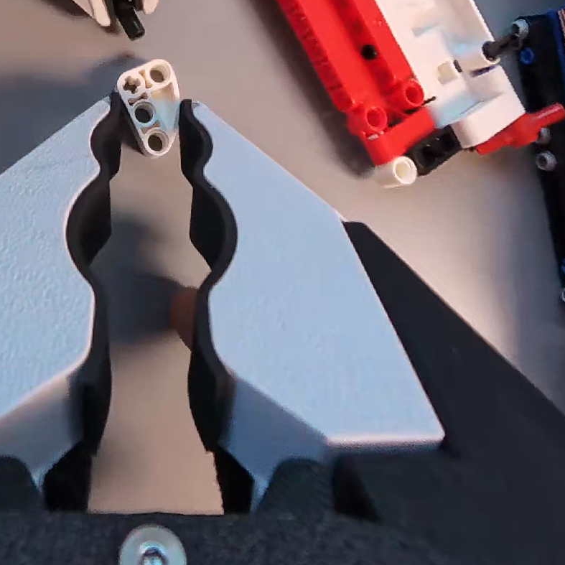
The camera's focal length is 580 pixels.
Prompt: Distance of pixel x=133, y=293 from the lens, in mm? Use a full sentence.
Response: Along the camera's viewing axis, pixel x=133, y=293 is 152 mm out.

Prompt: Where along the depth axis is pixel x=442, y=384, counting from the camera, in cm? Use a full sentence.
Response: Seen from the camera, pixel x=442, y=384 lies at a depth of 7.9 cm.

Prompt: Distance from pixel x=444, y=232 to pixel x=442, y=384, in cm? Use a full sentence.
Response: The actual distance between pixel x=442, y=384 and pixel x=444, y=232 is close to 11.2 cm.

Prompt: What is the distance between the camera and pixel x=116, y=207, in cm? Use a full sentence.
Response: From the lens, pixel x=116, y=207 is about 14.7 cm away.

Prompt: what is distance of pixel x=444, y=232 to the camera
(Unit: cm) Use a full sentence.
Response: In this image, the depth of pixel x=444, y=232 is roughly 18.4 cm.

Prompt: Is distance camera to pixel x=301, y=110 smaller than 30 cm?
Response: Yes

